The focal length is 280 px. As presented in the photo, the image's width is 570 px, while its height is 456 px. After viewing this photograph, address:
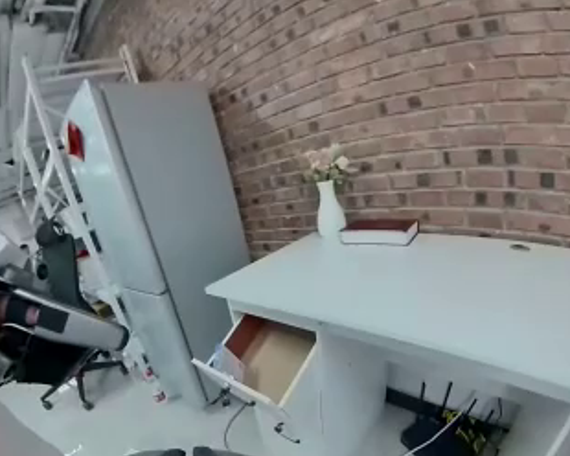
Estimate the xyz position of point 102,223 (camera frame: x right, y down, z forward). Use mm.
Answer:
(-872, -65, 1198)

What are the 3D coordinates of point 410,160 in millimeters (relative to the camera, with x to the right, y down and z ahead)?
(433, -237, 1023)

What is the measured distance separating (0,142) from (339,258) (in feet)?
16.101

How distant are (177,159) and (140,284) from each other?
59.3cm

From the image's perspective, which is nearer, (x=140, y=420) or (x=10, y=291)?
(x=10, y=291)

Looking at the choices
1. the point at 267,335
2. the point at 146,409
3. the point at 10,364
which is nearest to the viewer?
the point at 10,364

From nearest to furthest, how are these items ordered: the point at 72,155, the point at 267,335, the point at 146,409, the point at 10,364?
the point at 10,364, the point at 267,335, the point at 72,155, the point at 146,409

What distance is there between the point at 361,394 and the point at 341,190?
77.3cm

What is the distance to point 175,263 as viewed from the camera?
3.723 ft

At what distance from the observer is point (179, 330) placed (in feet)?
3.680

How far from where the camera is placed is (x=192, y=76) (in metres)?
1.457

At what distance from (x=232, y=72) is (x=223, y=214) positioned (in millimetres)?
680

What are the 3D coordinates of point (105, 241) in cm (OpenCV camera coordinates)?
(-89.0, 3.0, 124.1)

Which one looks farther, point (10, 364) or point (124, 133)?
point (124, 133)

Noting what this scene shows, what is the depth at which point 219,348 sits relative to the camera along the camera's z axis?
0.800 meters

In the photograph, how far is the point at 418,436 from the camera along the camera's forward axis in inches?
38.23

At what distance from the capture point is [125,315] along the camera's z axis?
1.418 metres

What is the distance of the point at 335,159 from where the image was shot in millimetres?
1075

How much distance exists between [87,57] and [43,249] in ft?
5.520

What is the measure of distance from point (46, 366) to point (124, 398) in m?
1.667

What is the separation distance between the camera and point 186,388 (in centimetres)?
122.8

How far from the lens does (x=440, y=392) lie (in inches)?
40.00

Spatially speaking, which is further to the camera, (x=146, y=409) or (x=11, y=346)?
(x=146, y=409)
